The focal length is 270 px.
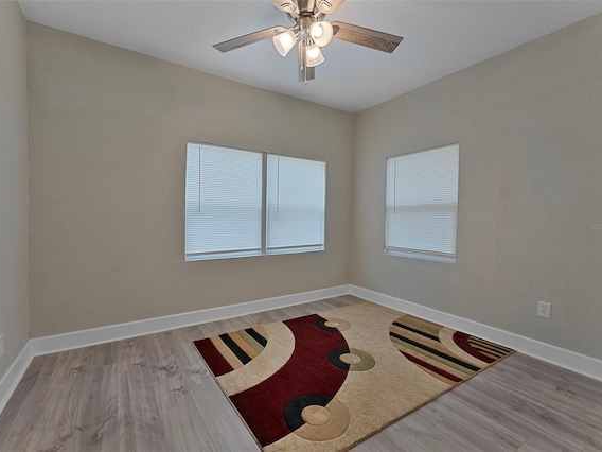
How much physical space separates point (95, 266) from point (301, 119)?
2857 mm

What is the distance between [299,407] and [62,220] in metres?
2.40

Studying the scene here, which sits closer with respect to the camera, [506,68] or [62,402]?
[62,402]

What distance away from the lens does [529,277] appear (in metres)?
2.47

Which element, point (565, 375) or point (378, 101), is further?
point (378, 101)

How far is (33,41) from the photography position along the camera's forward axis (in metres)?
2.09

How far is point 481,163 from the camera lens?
9.11 feet

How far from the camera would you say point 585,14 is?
2119mm

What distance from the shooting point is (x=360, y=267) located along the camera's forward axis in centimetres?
404

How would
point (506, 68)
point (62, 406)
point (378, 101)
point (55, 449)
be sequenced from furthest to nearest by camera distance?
1. point (378, 101)
2. point (506, 68)
3. point (62, 406)
4. point (55, 449)

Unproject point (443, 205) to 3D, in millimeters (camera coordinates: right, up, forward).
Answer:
(1583, 230, 3121)

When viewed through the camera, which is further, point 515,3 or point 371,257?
point 371,257

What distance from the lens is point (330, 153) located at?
12.9ft

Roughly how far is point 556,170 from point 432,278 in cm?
147

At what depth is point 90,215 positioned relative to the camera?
7.70 ft

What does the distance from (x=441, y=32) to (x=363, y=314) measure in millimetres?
2853

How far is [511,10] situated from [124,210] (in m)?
3.52

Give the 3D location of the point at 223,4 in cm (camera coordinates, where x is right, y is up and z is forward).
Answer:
(-56, 159, 194)

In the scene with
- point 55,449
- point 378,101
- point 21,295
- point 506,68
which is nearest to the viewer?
point 55,449

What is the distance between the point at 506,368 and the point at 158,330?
307cm

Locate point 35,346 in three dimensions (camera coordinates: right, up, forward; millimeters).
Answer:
(-2187, -990, 2148)

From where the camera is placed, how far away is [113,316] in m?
2.46

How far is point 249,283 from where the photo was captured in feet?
10.7
